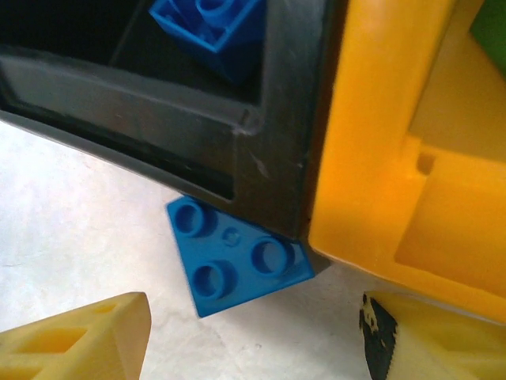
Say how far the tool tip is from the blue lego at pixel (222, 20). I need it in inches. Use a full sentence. From the fingertips, the distance to the blue lego at pixel (222, 20) comes to 3.6 in.
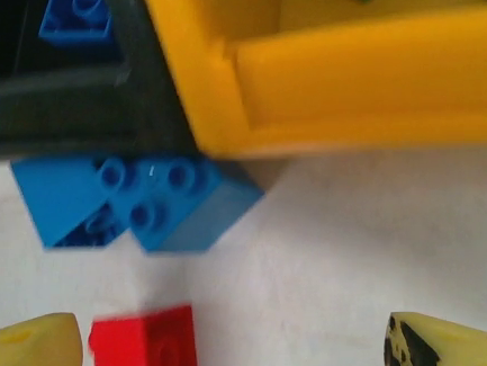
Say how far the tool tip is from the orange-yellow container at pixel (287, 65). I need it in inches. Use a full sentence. From the fingertips, the distance to the orange-yellow container comes to 2.3 in.
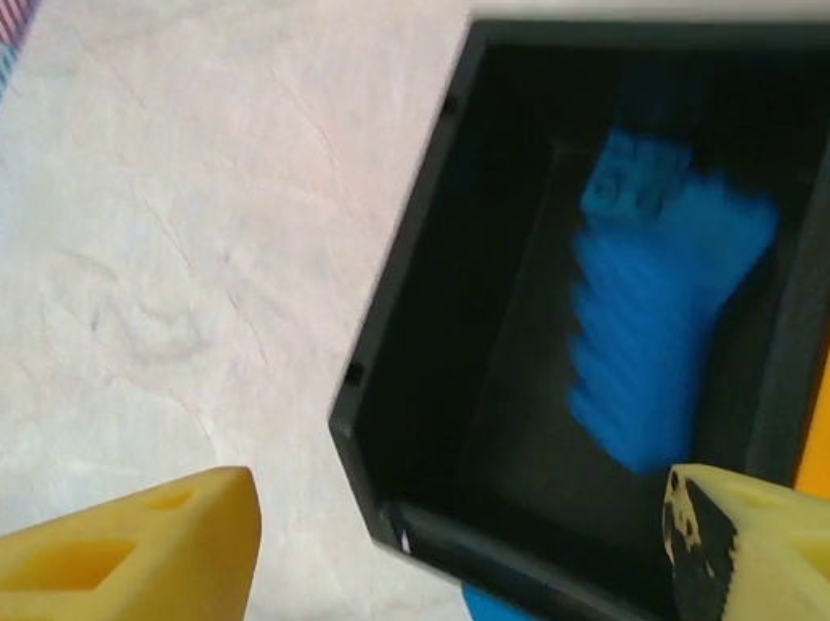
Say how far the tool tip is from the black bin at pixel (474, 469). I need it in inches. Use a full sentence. From the fingertips, the distance to the black bin comes to 6.2 in.
